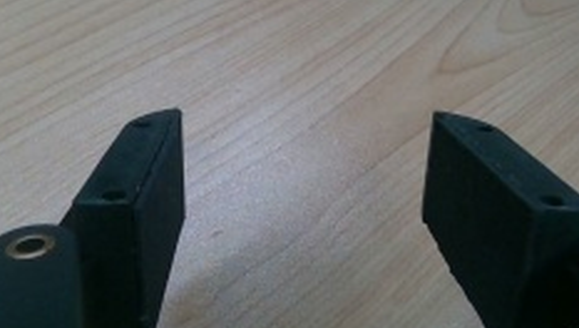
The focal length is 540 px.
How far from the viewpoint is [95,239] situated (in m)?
0.07

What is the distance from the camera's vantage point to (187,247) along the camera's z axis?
12.5 centimetres

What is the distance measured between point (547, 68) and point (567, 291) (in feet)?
0.38

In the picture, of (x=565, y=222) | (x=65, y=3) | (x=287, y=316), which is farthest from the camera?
(x=65, y=3)

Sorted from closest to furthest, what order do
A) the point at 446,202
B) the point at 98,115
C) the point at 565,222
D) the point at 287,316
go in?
the point at 565,222, the point at 446,202, the point at 287,316, the point at 98,115

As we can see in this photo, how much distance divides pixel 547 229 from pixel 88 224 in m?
0.06

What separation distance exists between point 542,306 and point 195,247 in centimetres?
7.5

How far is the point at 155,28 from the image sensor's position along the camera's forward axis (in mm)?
160

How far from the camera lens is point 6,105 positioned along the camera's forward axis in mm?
139

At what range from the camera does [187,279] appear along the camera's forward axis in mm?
121

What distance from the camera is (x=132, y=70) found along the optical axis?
151mm

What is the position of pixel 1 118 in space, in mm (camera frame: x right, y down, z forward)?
(-76, -12, 137)

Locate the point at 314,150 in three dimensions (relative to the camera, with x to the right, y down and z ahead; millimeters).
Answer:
(6, -4, 144)

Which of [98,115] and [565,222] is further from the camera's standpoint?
[98,115]

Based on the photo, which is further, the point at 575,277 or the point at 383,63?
the point at 383,63

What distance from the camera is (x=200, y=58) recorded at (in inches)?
6.14

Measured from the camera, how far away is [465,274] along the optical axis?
8.9 centimetres

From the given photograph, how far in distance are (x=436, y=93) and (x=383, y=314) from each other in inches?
2.69

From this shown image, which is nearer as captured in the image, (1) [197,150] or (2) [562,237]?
(2) [562,237]

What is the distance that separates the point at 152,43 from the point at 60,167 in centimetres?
4.8

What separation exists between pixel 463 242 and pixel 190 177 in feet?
0.23

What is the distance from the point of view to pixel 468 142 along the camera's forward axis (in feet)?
0.29

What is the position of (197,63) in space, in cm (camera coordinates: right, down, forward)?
(-2.7, -3.0, 15.5)
